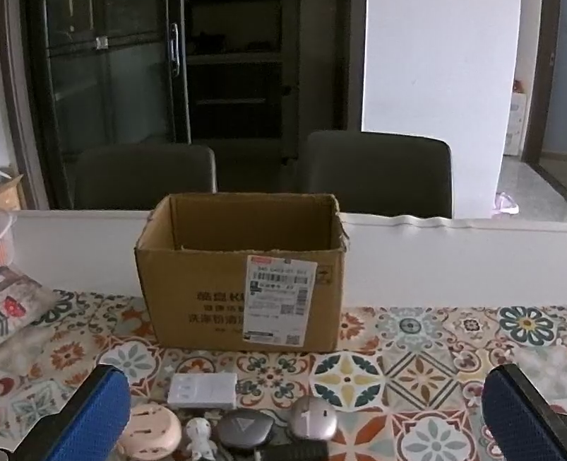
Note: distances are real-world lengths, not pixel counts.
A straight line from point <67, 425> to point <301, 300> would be 42.0 centimetres long.
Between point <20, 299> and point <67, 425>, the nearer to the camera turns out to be point <67, 425>.
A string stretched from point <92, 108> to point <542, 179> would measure 331.7 centimetres.
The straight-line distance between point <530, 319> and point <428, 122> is 118.4 centimetres.
